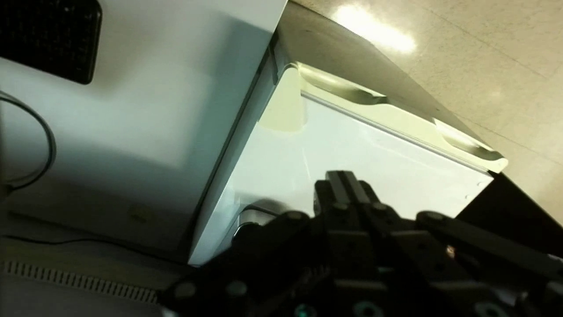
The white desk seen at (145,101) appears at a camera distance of 698 mm.
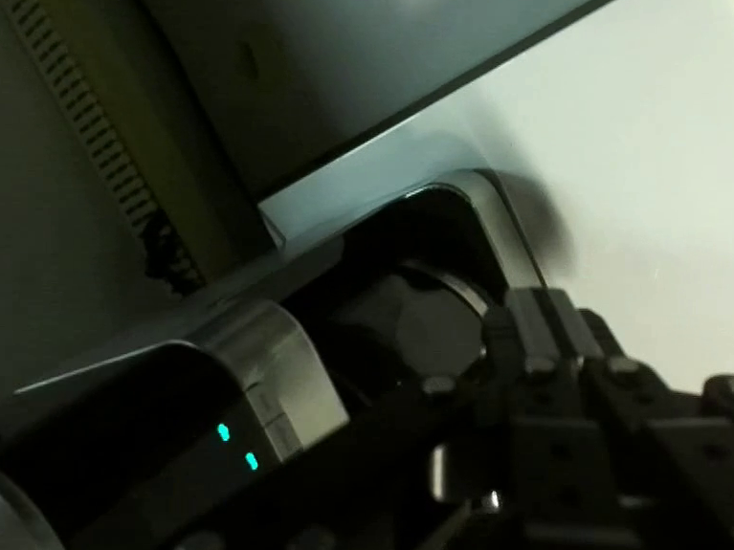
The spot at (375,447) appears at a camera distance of 106 mm.
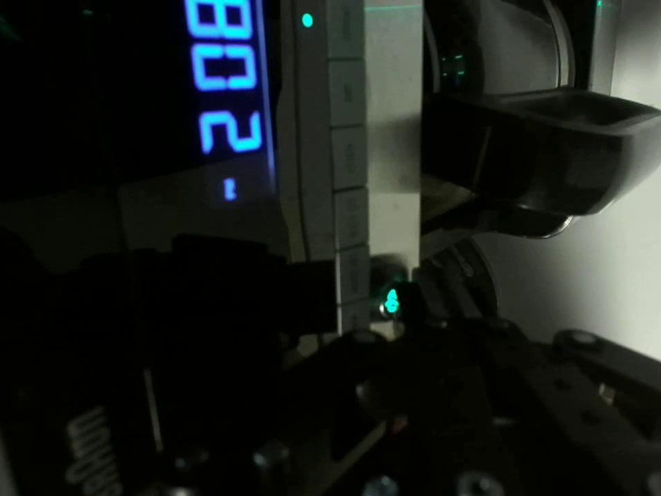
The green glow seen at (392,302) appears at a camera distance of 162 mm.
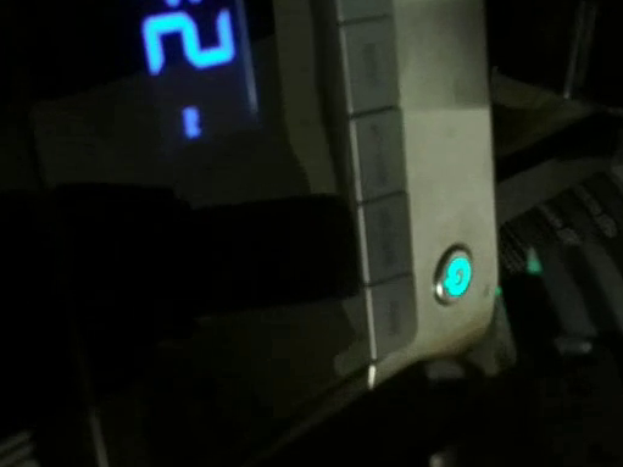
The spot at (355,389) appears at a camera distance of 172 mm.
